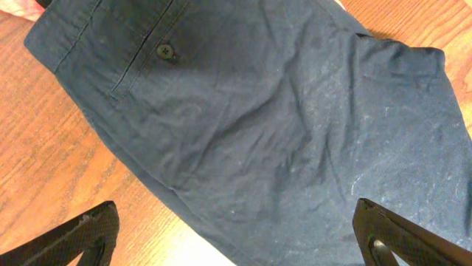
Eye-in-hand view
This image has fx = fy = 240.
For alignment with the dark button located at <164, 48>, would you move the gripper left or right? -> It's left for the dark button located at <164, 48>.
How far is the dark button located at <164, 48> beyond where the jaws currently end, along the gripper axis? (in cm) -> The dark button located at <164, 48>: 17.4 centimeters.
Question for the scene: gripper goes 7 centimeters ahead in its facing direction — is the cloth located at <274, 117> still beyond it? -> yes
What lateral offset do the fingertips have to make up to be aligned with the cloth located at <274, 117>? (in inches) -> Roughly 1.6 inches to the right for the cloth located at <274, 117>.
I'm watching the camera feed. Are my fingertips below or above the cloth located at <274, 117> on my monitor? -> The fingertips appear below the cloth located at <274, 117> in the photo.
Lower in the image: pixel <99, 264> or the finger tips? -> In the image, pixel <99, 264> appears lower than the finger tips.
